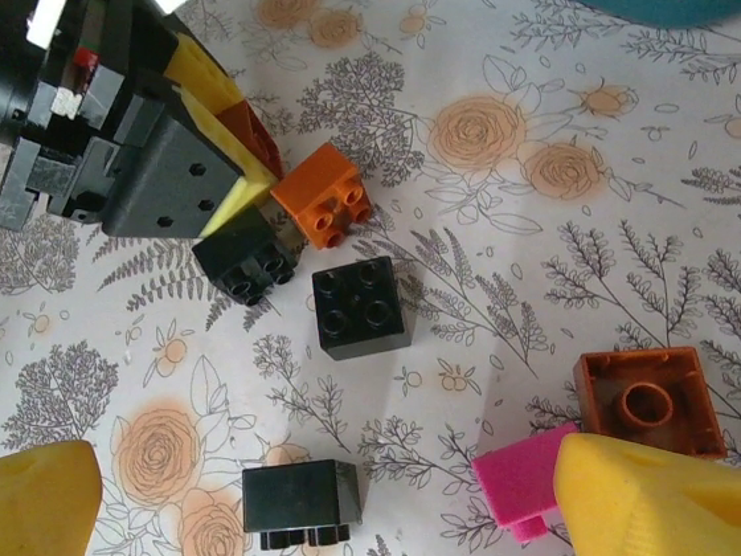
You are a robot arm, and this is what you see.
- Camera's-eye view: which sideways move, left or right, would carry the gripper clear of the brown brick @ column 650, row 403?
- Left
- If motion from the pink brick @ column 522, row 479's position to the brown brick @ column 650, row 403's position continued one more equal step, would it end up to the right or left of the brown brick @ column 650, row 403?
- Right
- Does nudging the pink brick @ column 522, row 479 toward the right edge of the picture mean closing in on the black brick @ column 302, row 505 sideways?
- No
